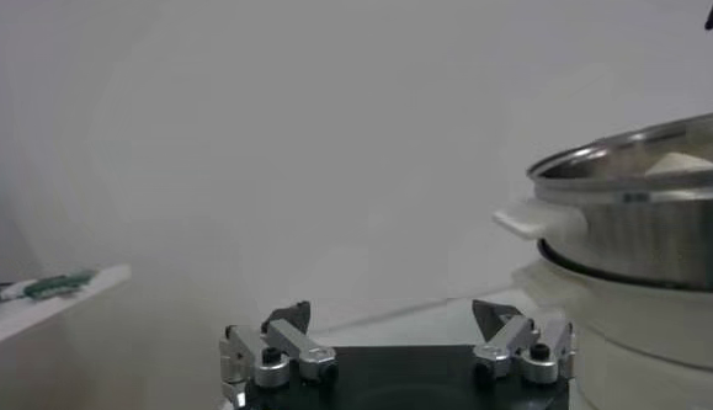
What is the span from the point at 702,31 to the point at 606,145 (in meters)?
0.325

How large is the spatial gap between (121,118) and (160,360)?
0.408 meters

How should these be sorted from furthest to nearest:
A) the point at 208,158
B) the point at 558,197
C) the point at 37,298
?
the point at 208,158 > the point at 37,298 > the point at 558,197

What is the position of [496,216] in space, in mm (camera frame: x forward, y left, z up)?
(352, -124, -10)

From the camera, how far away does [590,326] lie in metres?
0.308

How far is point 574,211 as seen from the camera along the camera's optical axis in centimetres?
28.5

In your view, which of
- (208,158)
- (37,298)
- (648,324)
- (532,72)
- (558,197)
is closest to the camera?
(648,324)

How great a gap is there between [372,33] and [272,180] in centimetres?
26.7

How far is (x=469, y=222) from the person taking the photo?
64.1 centimetres

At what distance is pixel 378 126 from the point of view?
2.041ft

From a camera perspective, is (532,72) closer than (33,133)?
Yes

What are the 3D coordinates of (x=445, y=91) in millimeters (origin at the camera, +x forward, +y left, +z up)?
(609, -134, 171)

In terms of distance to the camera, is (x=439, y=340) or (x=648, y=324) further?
(x=439, y=340)

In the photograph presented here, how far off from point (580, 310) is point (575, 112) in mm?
408

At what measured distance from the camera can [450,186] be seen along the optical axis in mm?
633

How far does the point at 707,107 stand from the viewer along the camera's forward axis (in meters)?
0.590

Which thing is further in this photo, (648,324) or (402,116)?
(402,116)

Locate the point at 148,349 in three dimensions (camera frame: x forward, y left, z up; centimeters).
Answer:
(70.3, 35.9, -24.9)

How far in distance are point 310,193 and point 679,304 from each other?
1.621 ft

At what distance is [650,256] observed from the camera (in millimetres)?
245

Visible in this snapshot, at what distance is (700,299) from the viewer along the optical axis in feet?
0.742

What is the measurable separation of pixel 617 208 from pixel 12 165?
32.25 inches

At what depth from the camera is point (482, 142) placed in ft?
2.030
